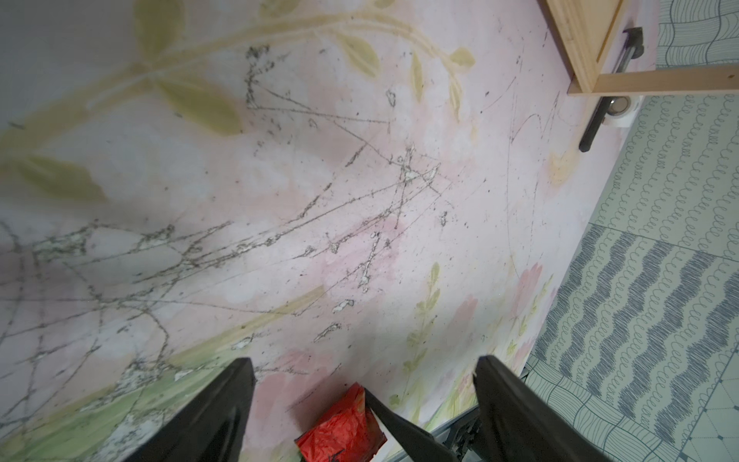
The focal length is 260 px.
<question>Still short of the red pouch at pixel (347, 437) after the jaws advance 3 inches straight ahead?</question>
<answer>No.</answer>
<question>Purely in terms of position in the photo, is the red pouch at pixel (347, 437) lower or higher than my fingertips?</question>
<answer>Lower.</answer>
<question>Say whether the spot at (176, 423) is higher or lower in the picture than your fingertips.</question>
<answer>Lower.</answer>
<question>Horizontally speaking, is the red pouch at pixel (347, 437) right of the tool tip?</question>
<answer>No.</answer>
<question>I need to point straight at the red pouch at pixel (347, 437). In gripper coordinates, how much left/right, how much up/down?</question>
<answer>Left by 0.5 inches, down by 4.9 inches.</answer>
